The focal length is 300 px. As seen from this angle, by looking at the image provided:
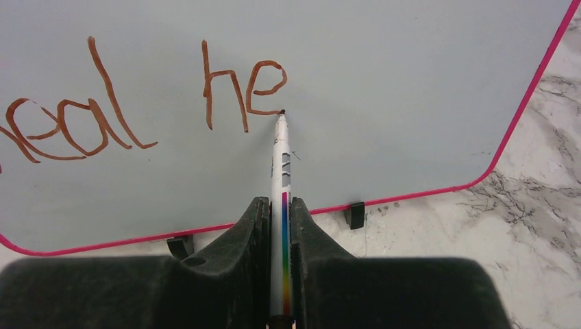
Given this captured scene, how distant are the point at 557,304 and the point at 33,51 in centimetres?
46.9

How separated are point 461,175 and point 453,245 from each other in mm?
79

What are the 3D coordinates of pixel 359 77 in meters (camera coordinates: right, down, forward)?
(0.043, -0.057, 0.192)

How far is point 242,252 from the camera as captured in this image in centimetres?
7.9

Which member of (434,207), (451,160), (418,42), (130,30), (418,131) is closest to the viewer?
(130,30)

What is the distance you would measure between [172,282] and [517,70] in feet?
0.830

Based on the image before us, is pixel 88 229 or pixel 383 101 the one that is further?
pixel 88 229

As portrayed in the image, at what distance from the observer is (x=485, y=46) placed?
190 mm

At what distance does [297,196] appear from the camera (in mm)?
252

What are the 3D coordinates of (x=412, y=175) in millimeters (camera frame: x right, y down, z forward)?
(103, 8, 257)

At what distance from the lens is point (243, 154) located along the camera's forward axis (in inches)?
8.62

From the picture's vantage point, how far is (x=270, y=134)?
0.693 feet

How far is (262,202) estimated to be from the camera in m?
0.130

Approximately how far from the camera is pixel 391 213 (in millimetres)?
301

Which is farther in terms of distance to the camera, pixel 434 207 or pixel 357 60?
pixel 434 207

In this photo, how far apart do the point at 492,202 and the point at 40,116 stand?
39.7cm

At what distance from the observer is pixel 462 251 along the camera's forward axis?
298 mm
